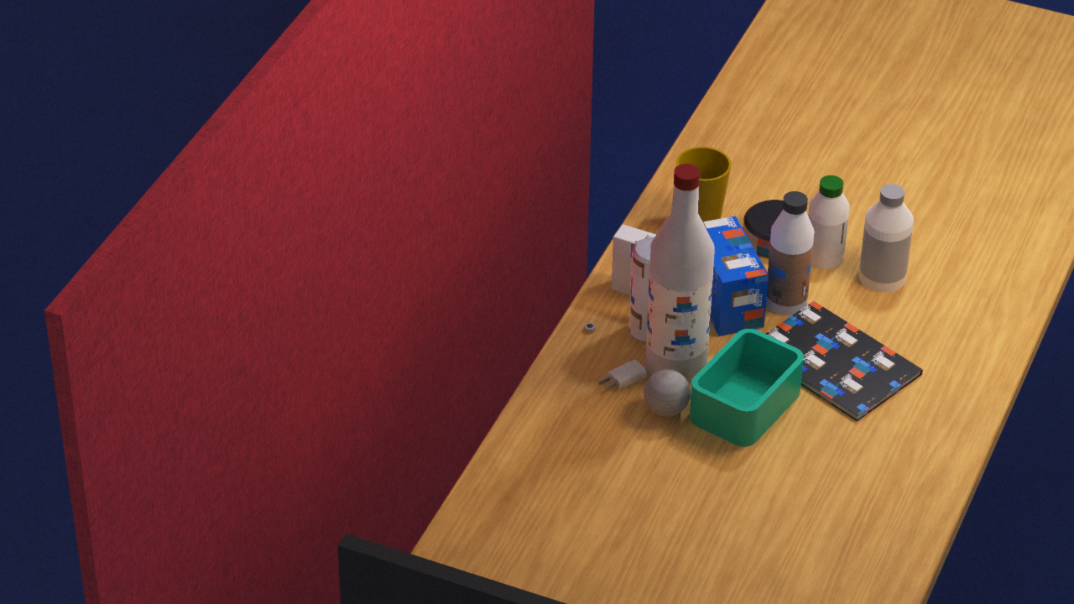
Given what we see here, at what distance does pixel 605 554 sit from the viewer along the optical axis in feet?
10.490

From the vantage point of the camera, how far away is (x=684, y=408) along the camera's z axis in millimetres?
3357

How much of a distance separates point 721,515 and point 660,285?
287mm

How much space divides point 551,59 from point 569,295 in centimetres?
55.6

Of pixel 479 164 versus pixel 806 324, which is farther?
pixel 479 164

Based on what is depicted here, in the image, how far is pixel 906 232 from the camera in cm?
349.6

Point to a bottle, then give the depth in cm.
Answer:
(680, 283), 331.0 cm

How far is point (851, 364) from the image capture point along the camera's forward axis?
3432mm

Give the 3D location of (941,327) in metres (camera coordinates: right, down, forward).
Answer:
(0.506, 0.032, 3.501)

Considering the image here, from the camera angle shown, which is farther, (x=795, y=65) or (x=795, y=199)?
(x=795, y=65)

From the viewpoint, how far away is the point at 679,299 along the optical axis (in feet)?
10.911

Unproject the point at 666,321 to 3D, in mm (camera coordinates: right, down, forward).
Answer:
(156, 24, 3354)

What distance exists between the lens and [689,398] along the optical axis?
3.355m

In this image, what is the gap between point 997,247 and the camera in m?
3.622

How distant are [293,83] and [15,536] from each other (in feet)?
4.482

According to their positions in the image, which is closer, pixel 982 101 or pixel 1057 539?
pixel 982 101

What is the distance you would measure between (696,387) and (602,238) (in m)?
1.702

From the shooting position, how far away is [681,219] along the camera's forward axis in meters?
3.275
